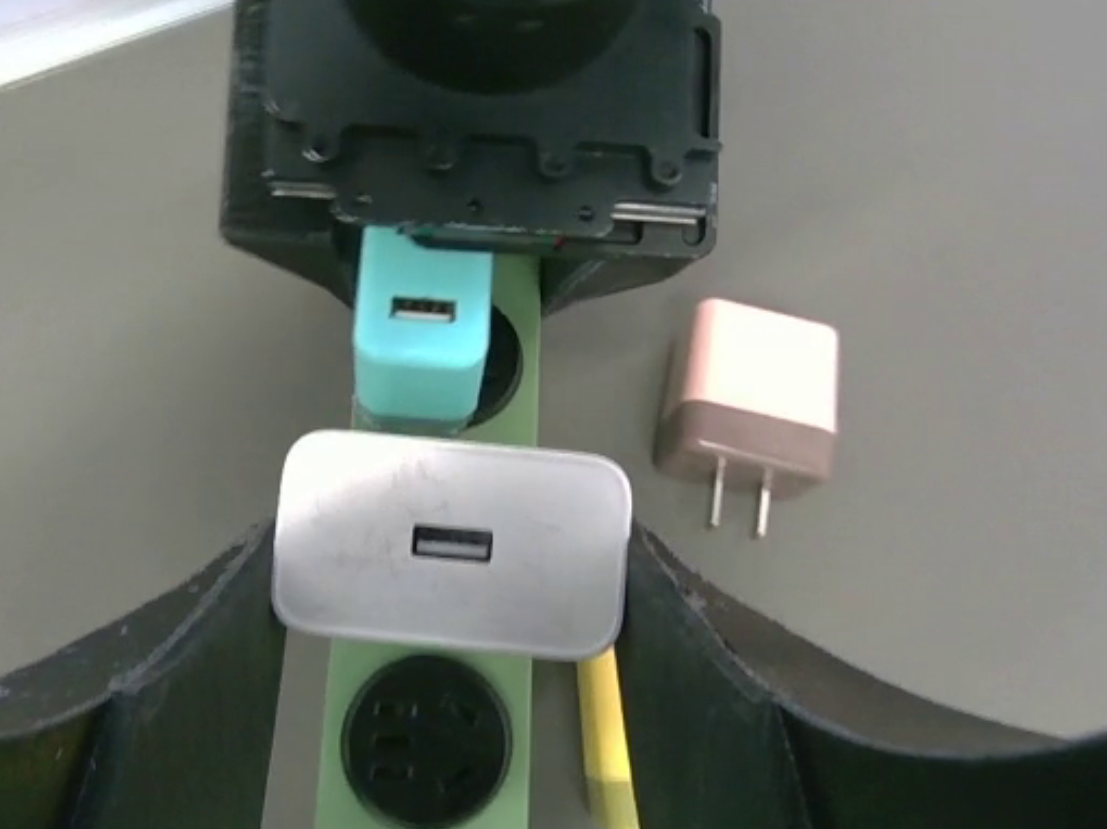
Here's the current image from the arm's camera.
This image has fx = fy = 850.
1. Switching sharp focus from the white USB charger to the pink adapter, should the focus distance move nearer or farther?
farther
2. First claim: the pink adapter is closer to the camera than the white USB charger. Second claim: the white USB charger is closer to the camera than the pink adapter. Which should be accepted, the first claim or the second claim?
the second claim
3. If the pink adapter were pushed directly toward the centre of the photo, which way would it move in the image, right or left?
left
4. With only rightward moves allowed in the camera's view, which of the pink adapter or the white USB charger should be moved to close the gap between them?
the white USB charger
5. If a horizontal line swept up the image from its bottom edge, which would it touch first, the white USB charger or the teal plug?
the white USB charger
